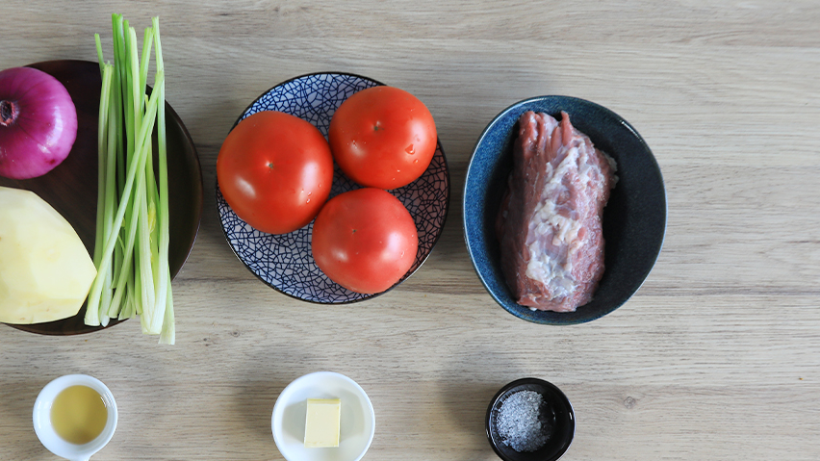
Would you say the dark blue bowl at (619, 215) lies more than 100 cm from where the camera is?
No
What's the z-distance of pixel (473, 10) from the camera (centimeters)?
54.0 cm
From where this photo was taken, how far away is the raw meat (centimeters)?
49.1 cm
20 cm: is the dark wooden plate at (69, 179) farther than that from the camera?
Yes
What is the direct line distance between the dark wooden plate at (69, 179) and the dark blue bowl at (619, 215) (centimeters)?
39.8 cm
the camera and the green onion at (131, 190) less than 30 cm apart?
No
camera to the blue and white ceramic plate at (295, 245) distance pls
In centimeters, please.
51.2 cm
